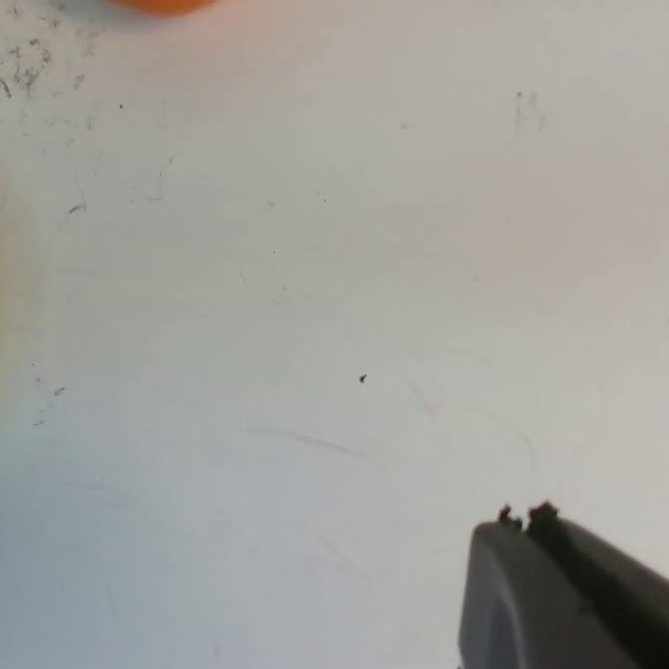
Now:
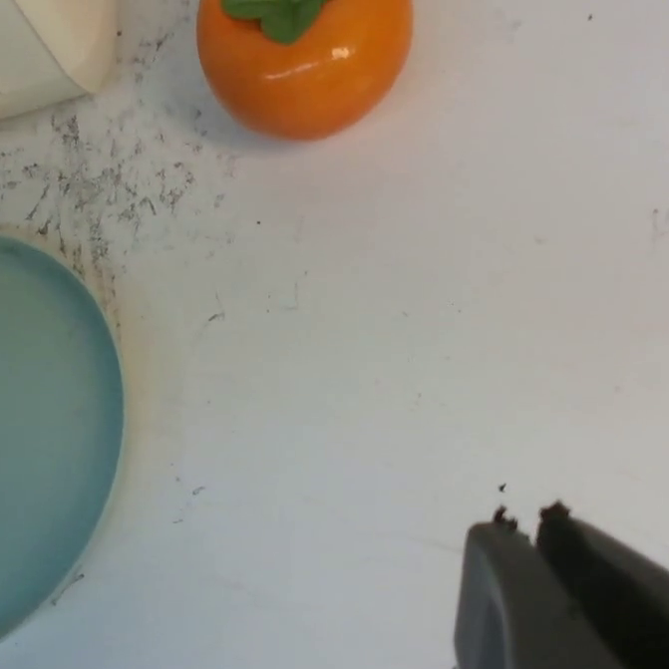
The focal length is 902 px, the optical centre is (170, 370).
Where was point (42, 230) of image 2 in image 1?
out of view
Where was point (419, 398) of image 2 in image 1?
[283, 291]
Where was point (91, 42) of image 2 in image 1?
out of view
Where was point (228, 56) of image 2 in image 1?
out of view
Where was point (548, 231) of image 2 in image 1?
[415, 116]
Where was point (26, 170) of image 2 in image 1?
out of view
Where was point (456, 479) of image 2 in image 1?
[317, 372]
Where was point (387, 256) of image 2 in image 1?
[253, 143]
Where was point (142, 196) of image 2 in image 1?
out of view
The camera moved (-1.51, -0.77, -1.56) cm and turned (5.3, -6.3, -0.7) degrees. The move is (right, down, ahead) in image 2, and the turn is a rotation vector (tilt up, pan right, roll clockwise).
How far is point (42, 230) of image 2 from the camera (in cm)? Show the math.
Match in image 1: out of view, so can't triangulate
Depth by eye ≈ 40.7 cm
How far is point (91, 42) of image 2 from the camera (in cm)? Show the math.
Match in image 1: out of view, so can't triangulate
Depth by eye ≈ 37.4 cm
